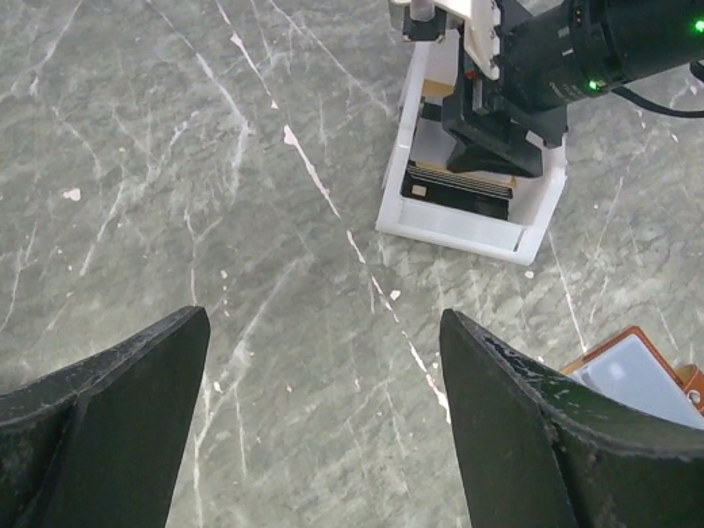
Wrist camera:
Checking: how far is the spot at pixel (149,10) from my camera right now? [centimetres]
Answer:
49.1
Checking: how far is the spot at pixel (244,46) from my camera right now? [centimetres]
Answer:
48.7
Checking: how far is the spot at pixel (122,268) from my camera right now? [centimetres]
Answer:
38.6
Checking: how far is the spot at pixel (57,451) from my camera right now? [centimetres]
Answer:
7.2
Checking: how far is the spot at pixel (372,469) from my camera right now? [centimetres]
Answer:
35.1
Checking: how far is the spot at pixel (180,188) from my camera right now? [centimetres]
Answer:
41.8
